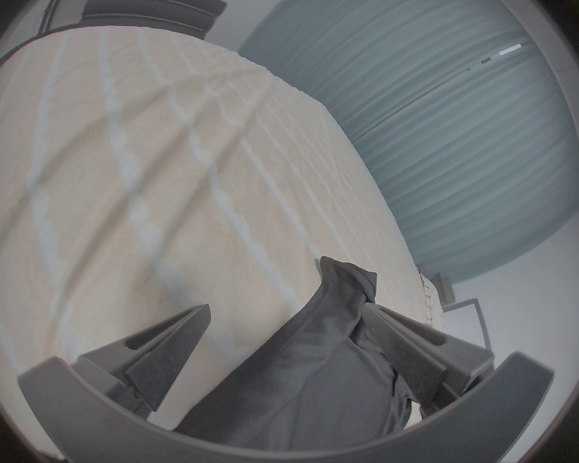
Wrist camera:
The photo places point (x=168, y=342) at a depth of 5 centimeters.
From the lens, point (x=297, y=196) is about 23 centimeters away.
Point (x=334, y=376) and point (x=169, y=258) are 21 centimeters apart.
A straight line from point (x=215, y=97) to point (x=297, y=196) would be 19 centimeters long.
